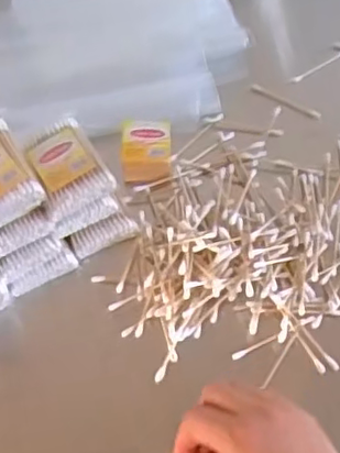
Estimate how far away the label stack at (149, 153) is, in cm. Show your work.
Opposite edges: (145, 121), (145, 183)
Real size ≈ 5.3 cm
Size in the image = 183 - 121 = 62 px
Focal length ≈ 680 px
Distance from the camera = focal length · real size / size in the image = 680 · 5.3 / 62 = 58.1 cm
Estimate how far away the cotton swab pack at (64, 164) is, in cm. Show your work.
Opposite edges: (46, 131), (87, 205)
Real size ≈ 6.5 cm
Size in the image = √((87 - 46)² + (205 - 131)²) = 85 px
Distance from the camera = focal length · real size / size in the image = 680 · 6.5 / 85 = 52.0 cm
